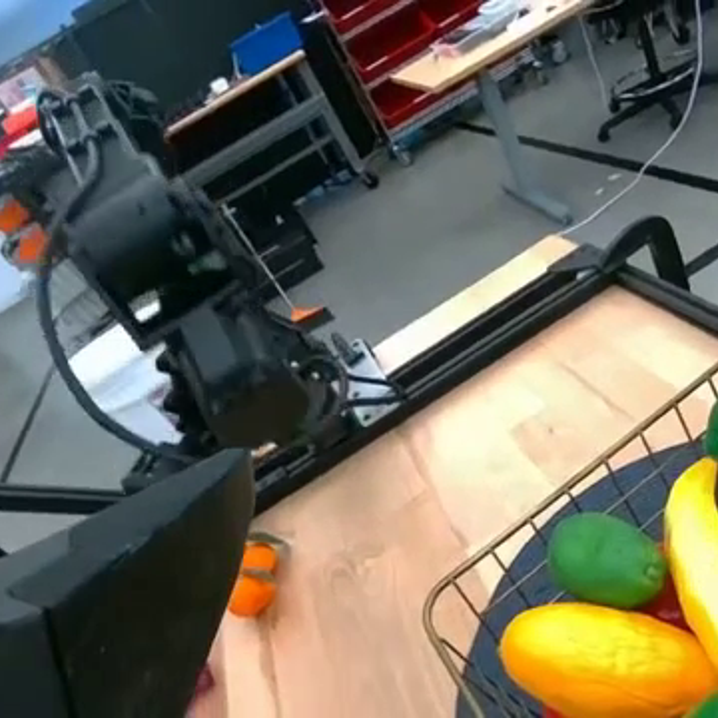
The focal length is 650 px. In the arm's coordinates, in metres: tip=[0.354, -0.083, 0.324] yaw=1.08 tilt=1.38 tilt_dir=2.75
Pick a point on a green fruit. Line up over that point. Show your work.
Green fruit: pixel (607, 565)
Spot straight below the gripper: below the image
Gap right in the image ≈ -0.012 m
Gap up in the image ≈ 0.137 m
Image right, in the arm's axes = (cos(yaw), sin(yaw)) = (cos(1.08), sin(1.08)) = (0.471, 0.882)
Image up, in the arm's axes = (-sin(yaw), cos(yaw)) = (-0.882, 0.471)
Move = gap right · image right + gap up · image up = -0.012 · (0.471, 0.882) + 0.137 · (-0.882, 0.471) = (-0.126, 0.054) m
New position = tip + move = (0.354, -0.083) + (-0.126, 0.054) = (0.228, -0.029) m
Length of the move = √((-0.126)² + 0.054²) = 0.137 m
Lined up already (within 0.02 m)? 0.137 ≥ 0.02, so no
